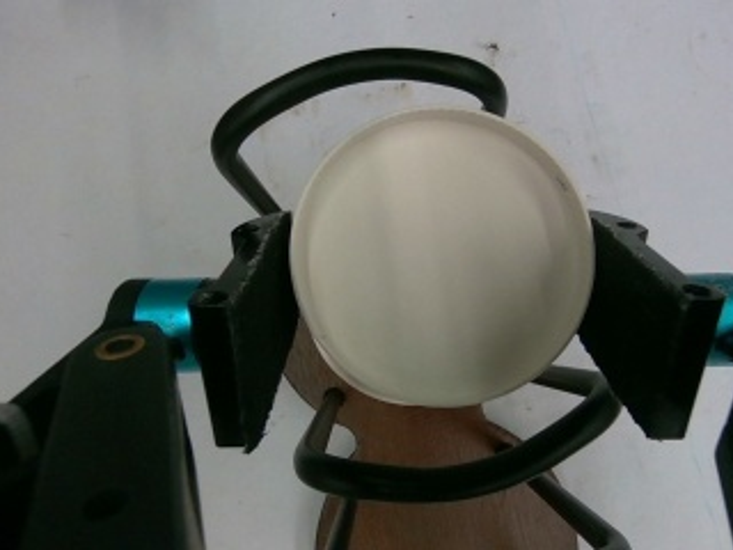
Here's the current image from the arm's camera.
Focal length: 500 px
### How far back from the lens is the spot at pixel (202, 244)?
230 mm

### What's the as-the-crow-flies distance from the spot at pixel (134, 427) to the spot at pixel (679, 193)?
255 mm

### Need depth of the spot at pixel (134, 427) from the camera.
57 mm

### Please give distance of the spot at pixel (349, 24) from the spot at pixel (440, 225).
194 mm

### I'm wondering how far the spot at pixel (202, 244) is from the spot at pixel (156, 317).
155 mm

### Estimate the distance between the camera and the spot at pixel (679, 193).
232 mm

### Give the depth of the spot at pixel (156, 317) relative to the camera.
82 mm

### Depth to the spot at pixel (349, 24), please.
246 mm

